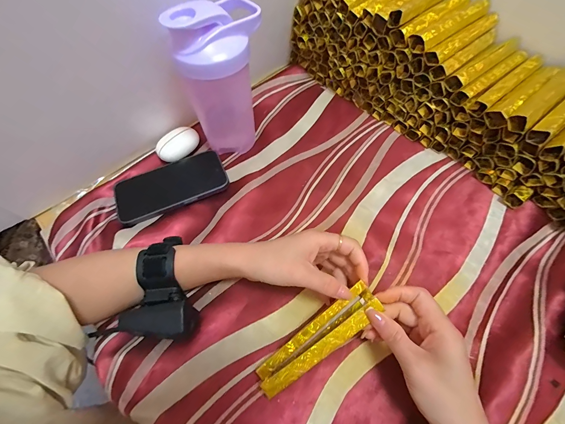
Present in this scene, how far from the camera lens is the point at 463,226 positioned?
345 mm

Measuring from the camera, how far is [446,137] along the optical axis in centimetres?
38.0

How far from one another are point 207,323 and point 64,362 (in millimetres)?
120

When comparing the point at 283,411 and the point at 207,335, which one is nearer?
the point at 283,411

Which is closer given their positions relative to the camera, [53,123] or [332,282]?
[332,282]

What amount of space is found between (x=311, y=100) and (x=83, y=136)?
334 mm

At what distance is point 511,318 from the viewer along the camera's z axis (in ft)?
0.962

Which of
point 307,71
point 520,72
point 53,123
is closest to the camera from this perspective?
point 53,123

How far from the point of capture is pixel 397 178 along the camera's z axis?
384 mm

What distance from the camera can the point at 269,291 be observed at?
1.030 ft

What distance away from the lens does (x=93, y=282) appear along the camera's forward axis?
10.46 inches

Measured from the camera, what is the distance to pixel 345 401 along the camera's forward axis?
0.263 metres

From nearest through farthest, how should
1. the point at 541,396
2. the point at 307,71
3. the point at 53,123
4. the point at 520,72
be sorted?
the point at 541,396, the point at 53,123, the point at 520,72, the point at 307,71

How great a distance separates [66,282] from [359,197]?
0.333 m

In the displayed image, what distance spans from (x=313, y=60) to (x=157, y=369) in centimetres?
48.4

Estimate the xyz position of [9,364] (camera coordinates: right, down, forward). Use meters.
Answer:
(-0.199, 0.111, 0.202)

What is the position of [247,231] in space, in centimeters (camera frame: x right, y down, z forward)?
(-4.3, 2.4, 34.6)

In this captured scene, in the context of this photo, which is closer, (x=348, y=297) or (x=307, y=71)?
(x=348, y=297)

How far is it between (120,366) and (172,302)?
0.295ft

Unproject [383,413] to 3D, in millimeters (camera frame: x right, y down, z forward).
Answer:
(94, 186, 257)

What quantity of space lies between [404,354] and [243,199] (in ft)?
0.806

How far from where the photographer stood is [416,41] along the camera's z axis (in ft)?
1.111

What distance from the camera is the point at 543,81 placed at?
33.8 centimetres
